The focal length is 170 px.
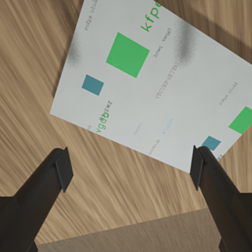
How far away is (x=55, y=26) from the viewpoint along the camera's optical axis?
0.166m

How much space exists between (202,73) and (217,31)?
0.146ft

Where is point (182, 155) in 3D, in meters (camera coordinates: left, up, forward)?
(-0.068, -0.036, 0.198)

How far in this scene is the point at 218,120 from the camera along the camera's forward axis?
17.4 cm

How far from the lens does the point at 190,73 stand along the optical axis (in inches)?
6.12

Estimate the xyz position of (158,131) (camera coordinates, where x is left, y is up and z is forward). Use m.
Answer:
(-0.036, -0.006, 0.185)

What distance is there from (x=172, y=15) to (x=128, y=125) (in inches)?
4.24

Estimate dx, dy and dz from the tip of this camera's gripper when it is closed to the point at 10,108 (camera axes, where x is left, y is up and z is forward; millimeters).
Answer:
(137, 43, 98)

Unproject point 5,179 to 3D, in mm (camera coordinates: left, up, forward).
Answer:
(173, -77, 261)

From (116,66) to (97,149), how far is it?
0.113 meters

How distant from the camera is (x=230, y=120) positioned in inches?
6.83

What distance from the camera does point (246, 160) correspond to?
0.219 meters

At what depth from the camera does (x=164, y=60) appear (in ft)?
0.500

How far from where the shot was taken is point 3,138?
22.9 cm

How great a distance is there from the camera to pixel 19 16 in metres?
0.166

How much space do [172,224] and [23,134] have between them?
148.7cm

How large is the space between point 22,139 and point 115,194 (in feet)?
0.491

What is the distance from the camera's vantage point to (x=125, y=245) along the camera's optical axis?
1535 mm

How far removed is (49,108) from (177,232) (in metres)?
1.611
